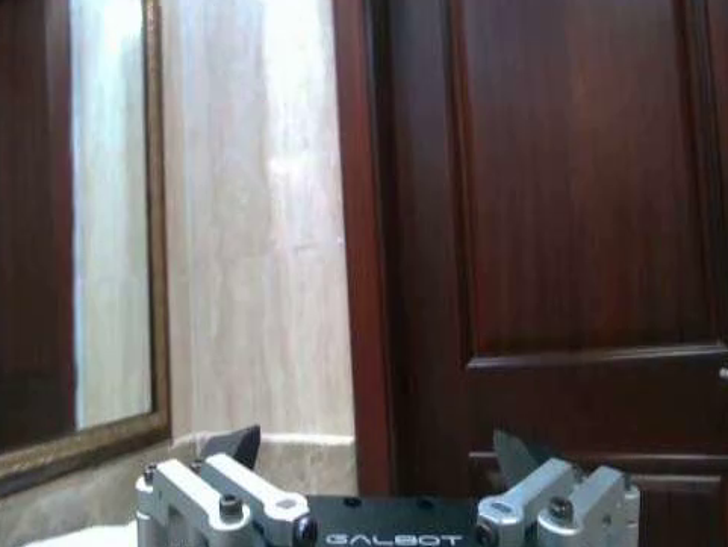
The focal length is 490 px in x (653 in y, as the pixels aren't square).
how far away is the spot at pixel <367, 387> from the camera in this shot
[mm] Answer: That's 919 mm.
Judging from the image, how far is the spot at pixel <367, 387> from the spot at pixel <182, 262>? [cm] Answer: I'd say 47.1 cm.
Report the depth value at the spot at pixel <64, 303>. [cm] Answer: It's 121.0 cm away.
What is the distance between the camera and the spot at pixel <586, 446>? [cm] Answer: I'd say 89.6 cm.
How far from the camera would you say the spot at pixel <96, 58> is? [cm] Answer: Its depth is about 121.5 cm.
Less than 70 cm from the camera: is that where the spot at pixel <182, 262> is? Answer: No
